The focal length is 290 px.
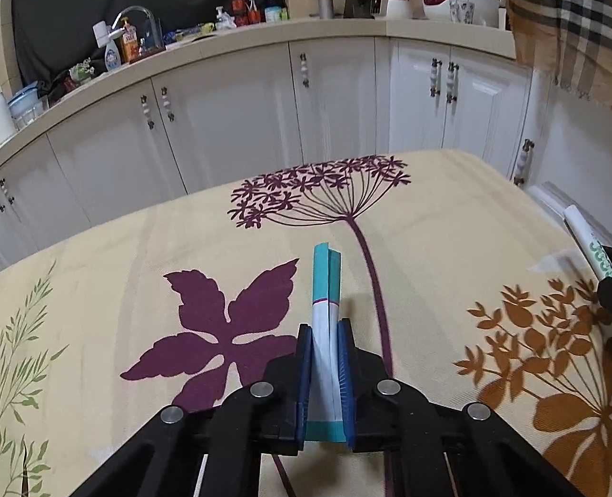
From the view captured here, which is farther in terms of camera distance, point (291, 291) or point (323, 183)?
point (323, 183)

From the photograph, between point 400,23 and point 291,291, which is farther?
point 400,23

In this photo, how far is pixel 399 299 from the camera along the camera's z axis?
0.158 meters

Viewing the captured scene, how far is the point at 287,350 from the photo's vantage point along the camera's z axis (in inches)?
5.71

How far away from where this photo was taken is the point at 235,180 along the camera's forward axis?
3.310ft

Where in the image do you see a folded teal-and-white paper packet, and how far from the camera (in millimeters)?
[326, 302], 123 millimeters

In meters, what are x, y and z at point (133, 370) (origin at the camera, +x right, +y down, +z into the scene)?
(-0.105, 0.071, 0.141)

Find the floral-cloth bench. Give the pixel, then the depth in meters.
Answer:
(139, 245), 0.230 meters

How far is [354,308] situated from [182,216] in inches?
7.11

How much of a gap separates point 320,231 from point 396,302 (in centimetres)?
7.9

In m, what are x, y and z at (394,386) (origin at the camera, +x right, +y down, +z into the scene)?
(0.025, 0.039, 0.073)

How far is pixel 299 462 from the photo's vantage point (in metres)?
0.101

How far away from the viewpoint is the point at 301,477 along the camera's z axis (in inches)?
3.78

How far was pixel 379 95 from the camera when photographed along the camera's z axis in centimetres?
92.7

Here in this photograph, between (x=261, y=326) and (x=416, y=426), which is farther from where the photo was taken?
(x=261, y=326)

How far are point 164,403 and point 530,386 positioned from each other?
0.627 feet

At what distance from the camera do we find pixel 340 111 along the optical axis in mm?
944

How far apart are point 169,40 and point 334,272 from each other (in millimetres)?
1467

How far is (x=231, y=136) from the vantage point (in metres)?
0.900
